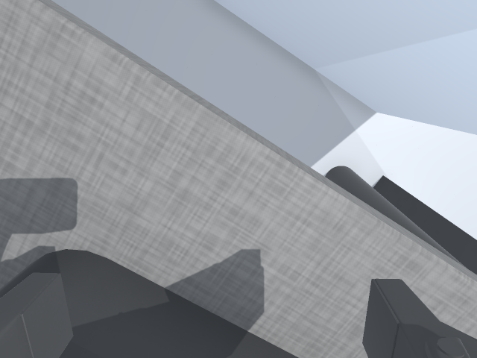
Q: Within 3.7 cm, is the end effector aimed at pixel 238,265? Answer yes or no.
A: Yes.
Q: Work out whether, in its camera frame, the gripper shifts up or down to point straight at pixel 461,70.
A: up
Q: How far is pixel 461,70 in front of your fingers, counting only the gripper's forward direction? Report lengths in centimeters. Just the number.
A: 25.8
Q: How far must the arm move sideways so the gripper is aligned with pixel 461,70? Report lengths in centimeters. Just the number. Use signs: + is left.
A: -21.0
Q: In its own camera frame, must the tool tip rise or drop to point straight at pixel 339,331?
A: down
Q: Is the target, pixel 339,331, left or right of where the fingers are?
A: right
